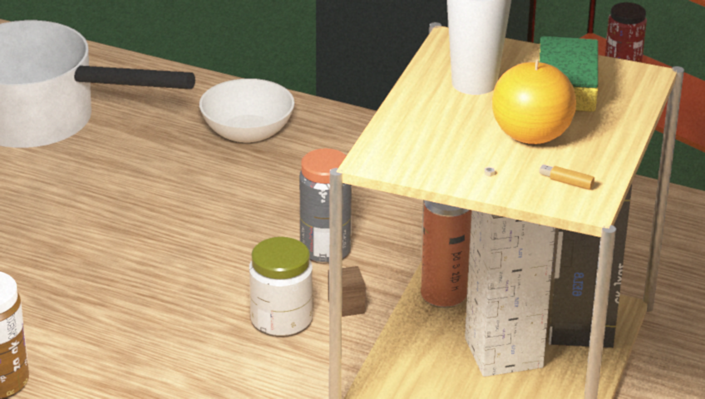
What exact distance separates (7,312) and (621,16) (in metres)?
1.979

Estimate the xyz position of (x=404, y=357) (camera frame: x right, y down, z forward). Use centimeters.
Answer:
(5.7, 17.3, 201.6)

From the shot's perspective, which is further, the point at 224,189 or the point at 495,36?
the point at 224,189

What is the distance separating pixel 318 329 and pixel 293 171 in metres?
0.325

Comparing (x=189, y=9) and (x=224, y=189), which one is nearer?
(x=224, y=189)

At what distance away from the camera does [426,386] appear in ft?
6.478

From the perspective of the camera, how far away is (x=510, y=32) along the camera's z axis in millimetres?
3913

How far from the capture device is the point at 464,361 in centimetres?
201.1

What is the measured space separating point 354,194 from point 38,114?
421 mm

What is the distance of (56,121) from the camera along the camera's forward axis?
2.373 m

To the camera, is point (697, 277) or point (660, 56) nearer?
point (697, 277)

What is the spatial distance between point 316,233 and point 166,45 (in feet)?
7.648

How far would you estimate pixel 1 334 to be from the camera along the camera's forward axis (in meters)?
1.916

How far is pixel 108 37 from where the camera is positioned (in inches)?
174.57

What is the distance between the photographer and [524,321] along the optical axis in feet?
6.425

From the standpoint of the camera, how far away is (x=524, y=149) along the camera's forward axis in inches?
70.93

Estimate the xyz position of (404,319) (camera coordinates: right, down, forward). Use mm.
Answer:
(58, 135, 2071)

